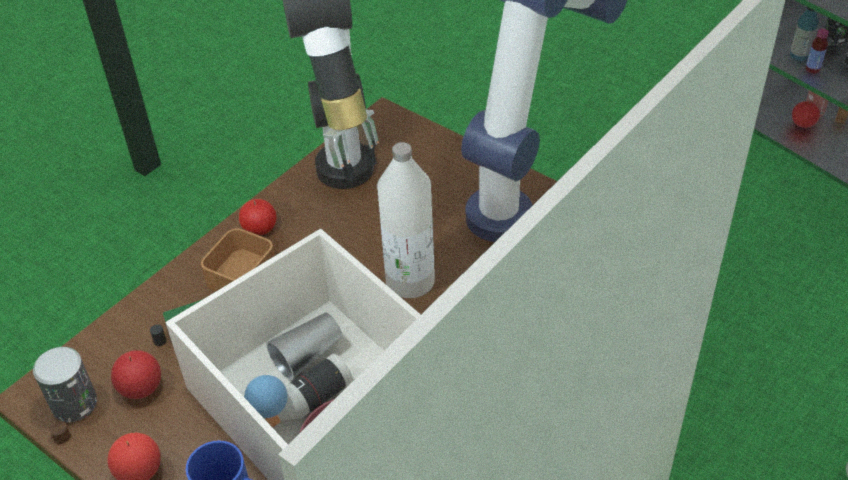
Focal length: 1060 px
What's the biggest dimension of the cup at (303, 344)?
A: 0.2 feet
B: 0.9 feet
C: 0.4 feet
C
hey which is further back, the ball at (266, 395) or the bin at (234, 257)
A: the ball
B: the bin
B
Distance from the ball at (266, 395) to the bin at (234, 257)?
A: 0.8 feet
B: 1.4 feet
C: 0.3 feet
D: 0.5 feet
B
